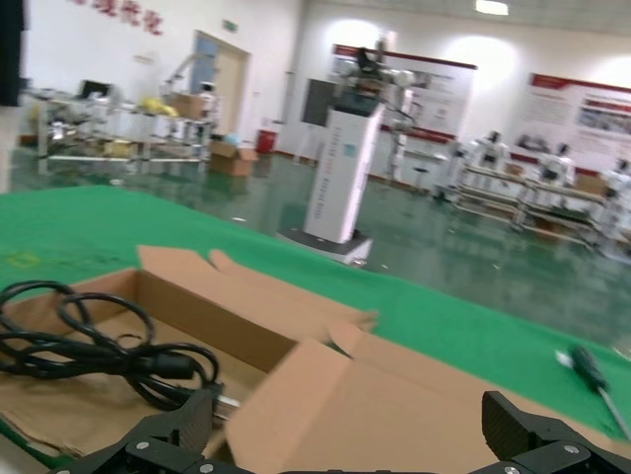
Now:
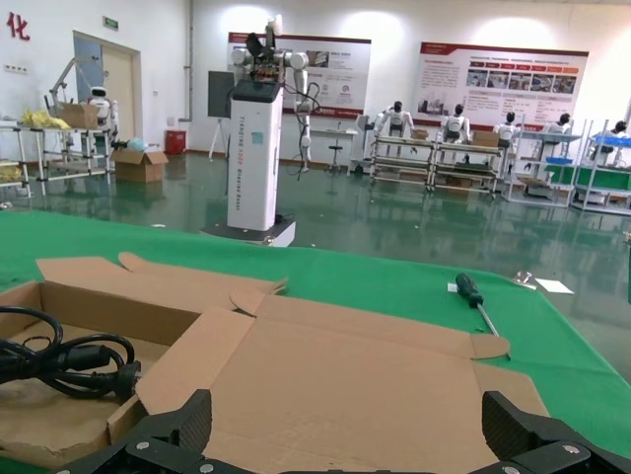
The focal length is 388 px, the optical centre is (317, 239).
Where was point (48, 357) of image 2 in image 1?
[137, 359]
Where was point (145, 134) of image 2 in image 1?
[240, 131]
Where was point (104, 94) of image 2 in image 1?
[211, 89]
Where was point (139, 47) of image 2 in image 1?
[250, 50]
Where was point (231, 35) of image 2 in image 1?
[336, 47]
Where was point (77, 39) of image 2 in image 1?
[198, 38]
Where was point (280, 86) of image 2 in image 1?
[380, 102]
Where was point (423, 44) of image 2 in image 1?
[534, 76]
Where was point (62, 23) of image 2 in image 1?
[189, 22]
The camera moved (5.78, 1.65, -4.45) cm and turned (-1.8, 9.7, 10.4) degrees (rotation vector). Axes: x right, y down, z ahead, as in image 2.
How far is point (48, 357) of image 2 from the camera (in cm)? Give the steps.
Same point in image 1: (137, 359)
Lens distortion: small
Corrected for the turn = (137, 359) rotated by (1.8, -9.7, -10.4) degrees = (79, 396)
Parallax in y = 396 - 357 = 39 px
Pixels from centre = 396 - 239 = 157 px
Depth = (focal length * move down - pixels from centre * move ahead) / parallax = (388 * 1.65 - 157 * (-4.45)) / 39 = (640.2 - (-698.65)) / 39 = 1338.85 / 39 = 34.3 cm
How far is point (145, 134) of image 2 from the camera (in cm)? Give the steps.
Same point in image 1: (240, 131)
Lens distortion: small
Corrected for the turn = (240, 131) rotated by (1.8, -9.7, -10.4) degrees = (147, 134)
Parallax in x = 147 - 145 = 2 px, too small to triangulate
Depth by eye ~ 627.3 cm
